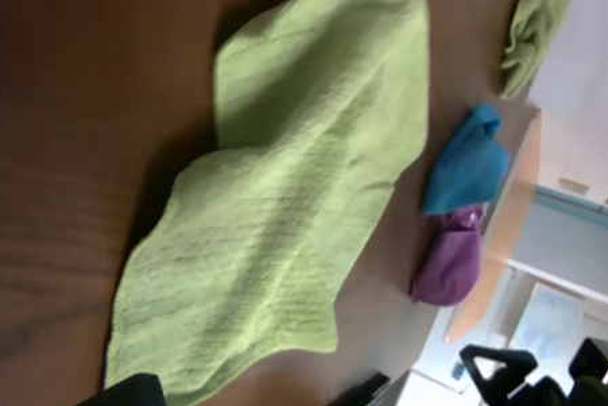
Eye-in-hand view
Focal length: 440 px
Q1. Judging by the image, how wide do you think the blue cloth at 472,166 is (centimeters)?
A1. 8

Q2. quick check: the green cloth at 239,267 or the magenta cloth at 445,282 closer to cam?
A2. green cloth

